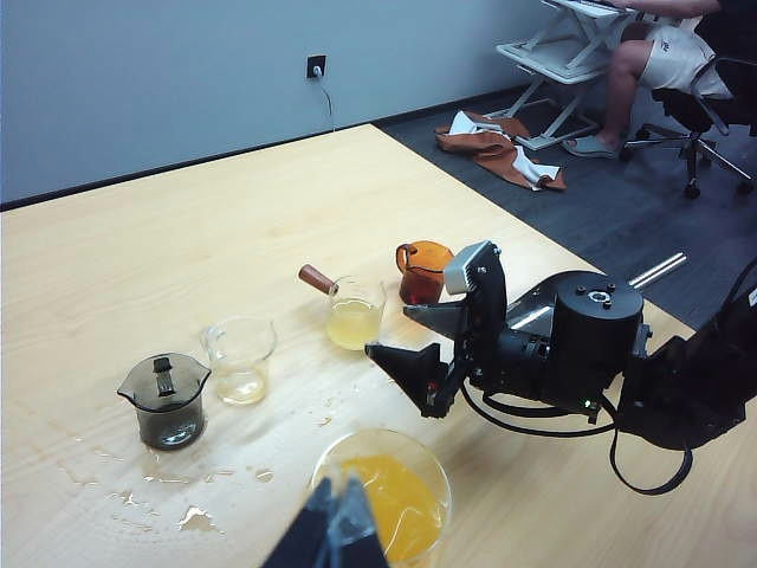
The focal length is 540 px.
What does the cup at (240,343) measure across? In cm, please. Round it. 6cm
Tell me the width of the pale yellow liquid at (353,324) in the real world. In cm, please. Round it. 6cm
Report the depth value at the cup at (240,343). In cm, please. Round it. 55cm
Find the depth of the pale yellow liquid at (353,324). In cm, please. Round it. 56cm
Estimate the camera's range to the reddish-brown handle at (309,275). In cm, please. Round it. 58cm
